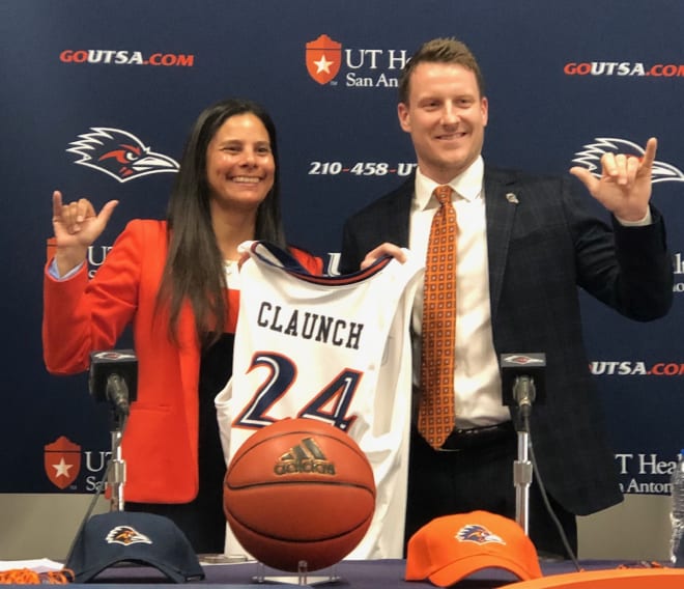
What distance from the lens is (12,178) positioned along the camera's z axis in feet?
13.8

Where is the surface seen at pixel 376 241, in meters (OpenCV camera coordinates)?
(0.10, -0.16, 3.50)

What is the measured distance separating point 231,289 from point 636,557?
6.00 ft

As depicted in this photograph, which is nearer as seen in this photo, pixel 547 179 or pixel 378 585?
pixel 378 585

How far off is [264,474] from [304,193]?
7.65ft

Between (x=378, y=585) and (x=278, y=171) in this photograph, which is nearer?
(x=378, y=585)

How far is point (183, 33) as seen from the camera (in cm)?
422

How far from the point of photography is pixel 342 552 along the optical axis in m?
2.07

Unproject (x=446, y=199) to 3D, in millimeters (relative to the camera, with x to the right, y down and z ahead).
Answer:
(301, -274, 3406)

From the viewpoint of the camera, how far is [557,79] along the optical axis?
4227mm

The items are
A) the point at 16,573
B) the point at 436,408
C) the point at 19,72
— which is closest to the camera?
the point at 16,573

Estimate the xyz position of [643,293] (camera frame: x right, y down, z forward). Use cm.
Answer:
(79, 0, 311)

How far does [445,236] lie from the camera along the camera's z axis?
337 centimetres

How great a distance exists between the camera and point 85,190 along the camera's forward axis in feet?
13.9

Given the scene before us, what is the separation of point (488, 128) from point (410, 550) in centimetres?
229

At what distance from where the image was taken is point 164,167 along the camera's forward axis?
4262 mm

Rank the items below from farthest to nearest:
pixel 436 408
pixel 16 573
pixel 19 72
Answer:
pixel 19 72
pixel 436 408
pixel 16 573

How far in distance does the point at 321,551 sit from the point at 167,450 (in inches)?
61.0

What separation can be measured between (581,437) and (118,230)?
1871 mm

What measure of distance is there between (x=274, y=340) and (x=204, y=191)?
64 centimetres

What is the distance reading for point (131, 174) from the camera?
4.26m

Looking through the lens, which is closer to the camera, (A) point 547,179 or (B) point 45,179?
(A) point 547,179

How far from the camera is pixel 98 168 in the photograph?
13.9 ft
